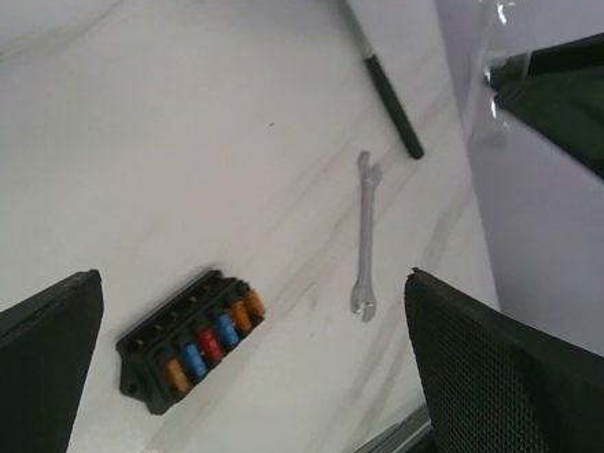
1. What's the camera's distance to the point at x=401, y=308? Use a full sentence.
From the look of it, the point at x=401, y=308 is 579 mm from the camera.
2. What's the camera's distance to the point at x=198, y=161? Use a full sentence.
From the look of it, the point at x=198, y=161 is 388 mm from the camera.
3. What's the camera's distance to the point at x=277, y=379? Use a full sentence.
From the look of it, the point at x=277, y=379 is 419 mm from the camera.
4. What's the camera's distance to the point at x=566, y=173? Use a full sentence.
From the look of it, the point at x=566, y=173 is 746 mm from the camera.
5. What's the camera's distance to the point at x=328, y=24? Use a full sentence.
From the look of it, the point at x=328, y=24 is 555 mm from the camera.
